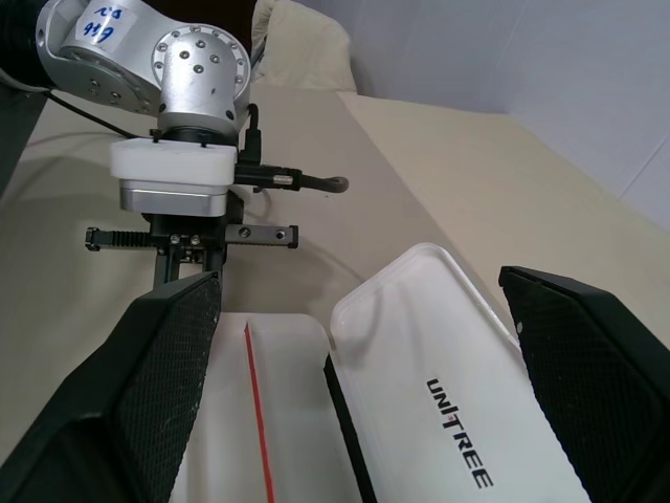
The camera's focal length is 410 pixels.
Pixel column 412, row 306 is at a depth of 24 centimeters.
Seen from the camera, pixel column 453, row 350 lies at a depth of 22 centimeters.
The distance between the lens and pixel column 406, row 179 is 52 centimeters.
In terms of distance to the camera, between pixel column 290, row 432 and pixel column 546, row 369 the larger belongs to pixel column 290, row 432.
The camera sees pixel column 364, row 450 at a depth of 22 centimeters.
The z-distance from the camera to pixel column 325, row 479 is 21 centimeters.
